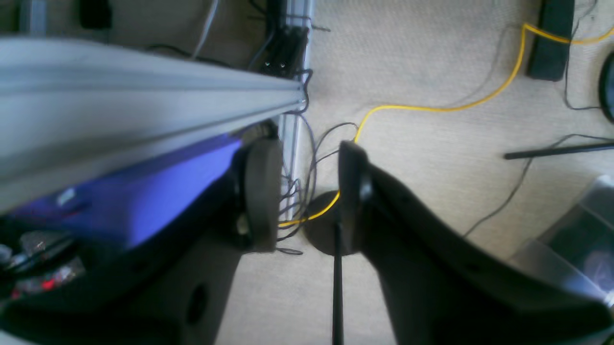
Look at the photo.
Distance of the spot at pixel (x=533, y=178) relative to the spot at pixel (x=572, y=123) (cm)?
9.4

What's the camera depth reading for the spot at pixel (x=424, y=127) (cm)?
40.7

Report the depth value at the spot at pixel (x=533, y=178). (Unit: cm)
41.2

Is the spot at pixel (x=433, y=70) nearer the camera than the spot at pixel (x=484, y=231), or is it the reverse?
spot at pixel (x=433, y=70)

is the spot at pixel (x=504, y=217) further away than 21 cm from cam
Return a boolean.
True

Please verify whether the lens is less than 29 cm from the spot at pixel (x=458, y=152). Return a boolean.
False

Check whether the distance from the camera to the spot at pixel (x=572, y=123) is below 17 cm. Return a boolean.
False

